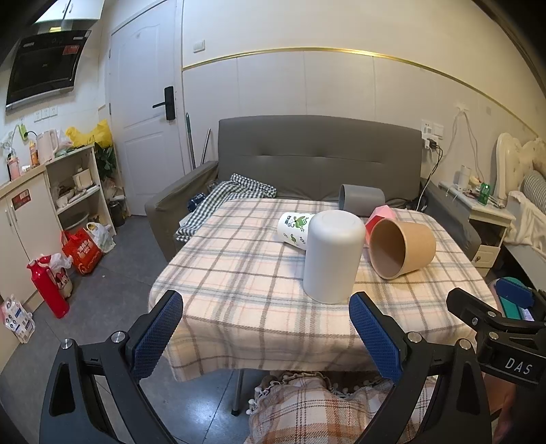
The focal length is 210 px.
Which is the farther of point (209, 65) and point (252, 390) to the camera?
point (209, 65)

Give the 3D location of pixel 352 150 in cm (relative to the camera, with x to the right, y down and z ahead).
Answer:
(43.6, -41.6, 93.2)

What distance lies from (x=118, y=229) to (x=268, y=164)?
1.461 metres

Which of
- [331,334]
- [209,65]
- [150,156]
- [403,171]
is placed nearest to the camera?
[331,334]

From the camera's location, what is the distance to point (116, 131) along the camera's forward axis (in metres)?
1.350

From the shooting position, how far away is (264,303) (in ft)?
0.829

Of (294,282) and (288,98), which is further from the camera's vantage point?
(288,98)

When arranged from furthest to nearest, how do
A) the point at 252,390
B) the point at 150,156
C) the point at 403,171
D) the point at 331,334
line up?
the point at 150,156, the point at 403,171, the point at 252,390, the point at 331,334

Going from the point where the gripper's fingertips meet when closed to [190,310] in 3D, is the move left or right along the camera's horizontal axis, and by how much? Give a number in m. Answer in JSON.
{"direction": "left", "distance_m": 0.094}

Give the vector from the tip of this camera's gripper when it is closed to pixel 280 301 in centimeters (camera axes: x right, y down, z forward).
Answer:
(1.9, 5.0, 12.4)

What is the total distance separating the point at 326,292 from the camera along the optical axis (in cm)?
23.9

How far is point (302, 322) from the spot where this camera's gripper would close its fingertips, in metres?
0.121

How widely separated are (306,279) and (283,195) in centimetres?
88.0

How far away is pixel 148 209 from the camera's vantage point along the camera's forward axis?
78.5cm

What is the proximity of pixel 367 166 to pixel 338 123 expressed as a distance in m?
0.260

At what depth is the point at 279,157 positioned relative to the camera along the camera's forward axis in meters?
1.044

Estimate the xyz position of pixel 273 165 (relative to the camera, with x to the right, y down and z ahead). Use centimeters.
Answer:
(4.1, -35.9, 106.6)

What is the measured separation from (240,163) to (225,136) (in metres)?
0.187

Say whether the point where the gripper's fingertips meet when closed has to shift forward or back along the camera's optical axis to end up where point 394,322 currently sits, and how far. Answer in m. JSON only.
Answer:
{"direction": "back", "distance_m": 0.057}

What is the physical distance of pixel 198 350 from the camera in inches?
10.27

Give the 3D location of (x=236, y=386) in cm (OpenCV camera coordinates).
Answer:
(-8.2, 44.3, 48.7)

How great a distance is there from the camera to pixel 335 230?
8.21 inches

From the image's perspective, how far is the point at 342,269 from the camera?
0.719 ft

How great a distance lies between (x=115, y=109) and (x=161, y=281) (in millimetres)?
1901

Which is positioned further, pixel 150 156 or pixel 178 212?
pixel 150 156

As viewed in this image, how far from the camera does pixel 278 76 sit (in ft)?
3.036

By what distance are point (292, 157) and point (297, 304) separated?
920 millimetres
